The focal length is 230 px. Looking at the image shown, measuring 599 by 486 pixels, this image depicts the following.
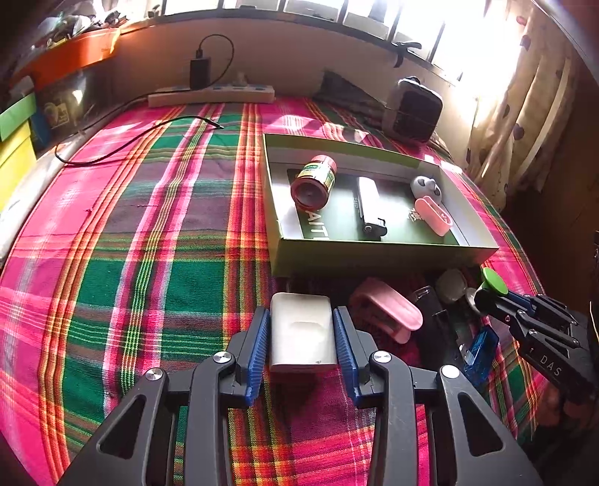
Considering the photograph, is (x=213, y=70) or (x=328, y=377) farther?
(x=213, y=70)

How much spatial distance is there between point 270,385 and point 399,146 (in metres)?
0.432

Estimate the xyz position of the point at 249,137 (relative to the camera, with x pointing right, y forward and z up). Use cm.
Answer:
(-6.4, 26.3, 14.9)

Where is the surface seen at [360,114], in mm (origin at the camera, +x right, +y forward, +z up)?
(145, 461, 330)

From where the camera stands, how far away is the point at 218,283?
13.9 centimetres

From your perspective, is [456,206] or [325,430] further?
[456,206]

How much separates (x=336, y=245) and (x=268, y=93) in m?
0.395

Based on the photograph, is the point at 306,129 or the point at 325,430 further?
the point at 306,129

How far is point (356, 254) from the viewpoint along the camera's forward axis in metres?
0.139

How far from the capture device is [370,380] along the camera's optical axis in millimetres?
68

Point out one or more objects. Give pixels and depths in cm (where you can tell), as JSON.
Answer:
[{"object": "green box", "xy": [374, 258], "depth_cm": 14.6}, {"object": "black cable", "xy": [143, 131]}, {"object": "white rounded case", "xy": [300, 336], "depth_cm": 10.6}]

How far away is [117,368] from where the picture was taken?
0.088 m

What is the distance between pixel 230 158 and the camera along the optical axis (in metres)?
0.225

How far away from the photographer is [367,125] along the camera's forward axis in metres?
0.416

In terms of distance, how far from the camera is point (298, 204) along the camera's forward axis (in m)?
0.189

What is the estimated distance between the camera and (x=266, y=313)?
0.113 meters

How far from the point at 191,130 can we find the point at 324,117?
0.250m

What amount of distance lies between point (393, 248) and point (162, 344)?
15.3cm
